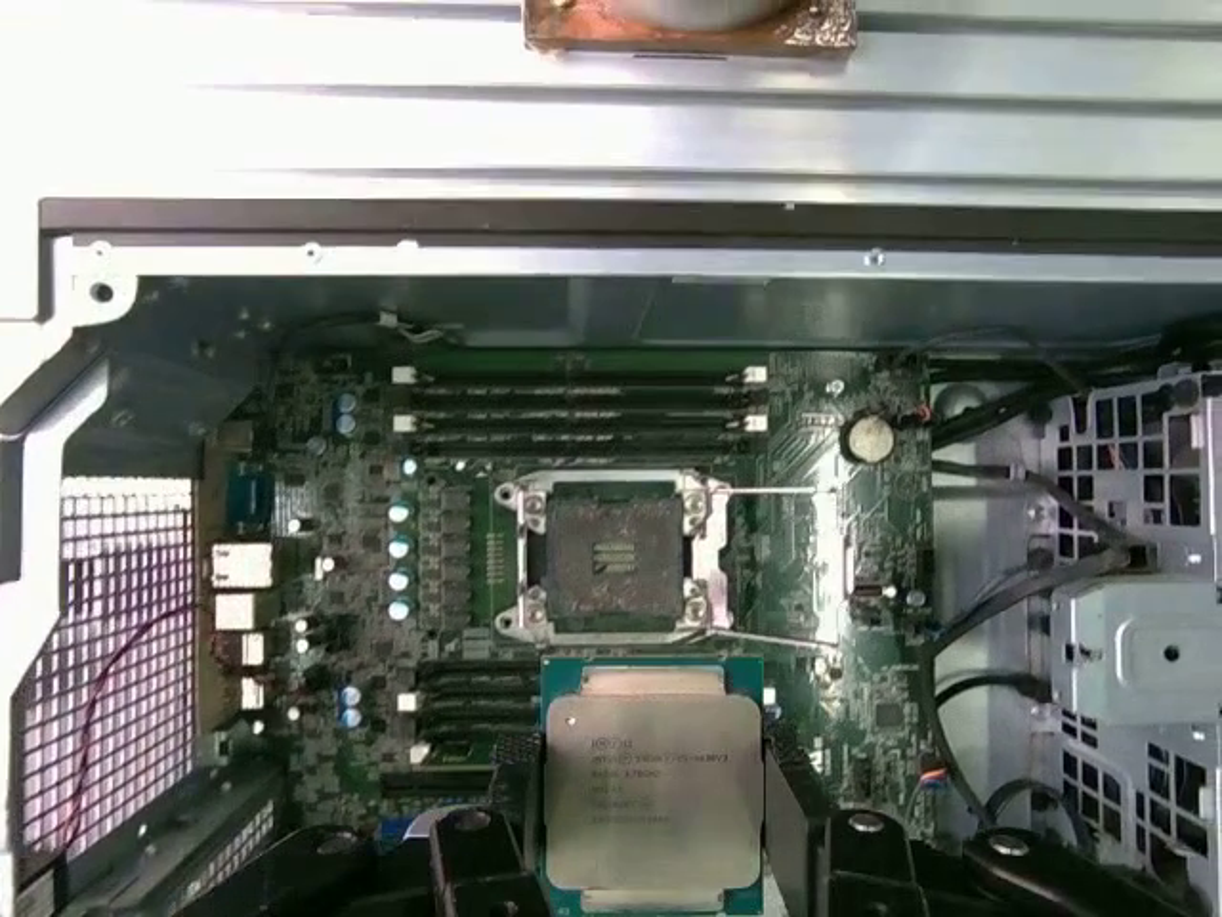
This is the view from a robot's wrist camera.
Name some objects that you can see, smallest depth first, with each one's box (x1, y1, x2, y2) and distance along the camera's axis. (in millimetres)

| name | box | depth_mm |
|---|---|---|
| metal CPU socket | [544, 665, 764, 911] | 148 |
| black cable | [932, 548, 1130, 657] | 271 |
| black cable | [932, 460, 1140, 546] | 308 |
| black cable | [916, 644, 995, 827] | 325 |
| green computer motherboard | [267, 346, 932, 837] | 326 |
| black cable | [936, 671, 1050, 707] | 346 |
| black cable | [985, 778, 1094, 856] | 347 |
| black cable | [928, 353, 1102, 388] | 355 |

